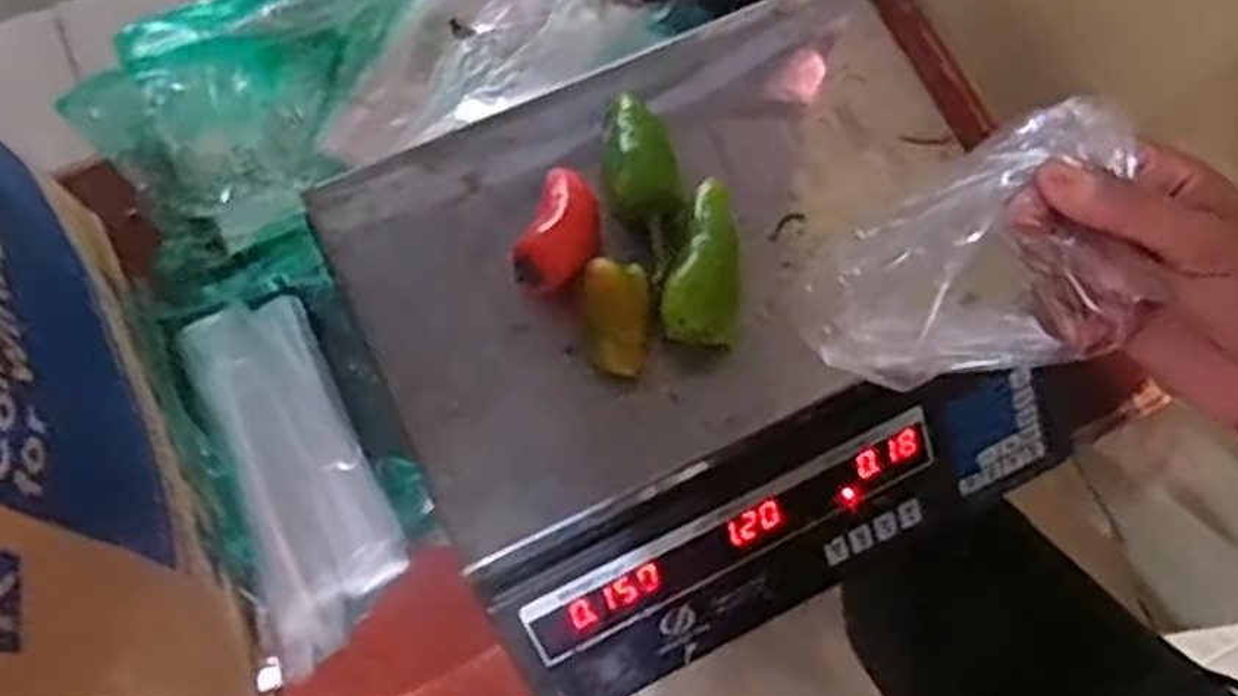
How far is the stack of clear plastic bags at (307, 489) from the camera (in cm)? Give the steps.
Edge pixels: (236, 303), (341, 646)
Actual span ≈ 20.6 cm
Span in pixels = √((341 - 236)² + (646 - 303)²) = 359 px
Focal length ≈ 1050 px
Distance from the camera = focal length × actual span / span in pixels = 1050 × 20.6 / 359 = 60.3 cm
